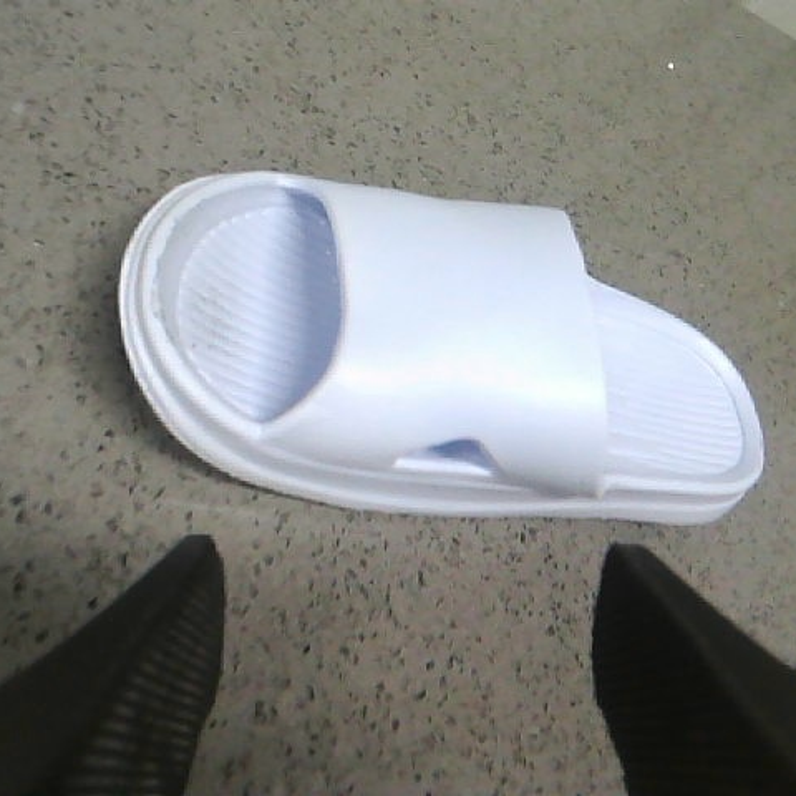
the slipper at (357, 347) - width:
9.4 centimeters
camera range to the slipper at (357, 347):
20.2 centimeters
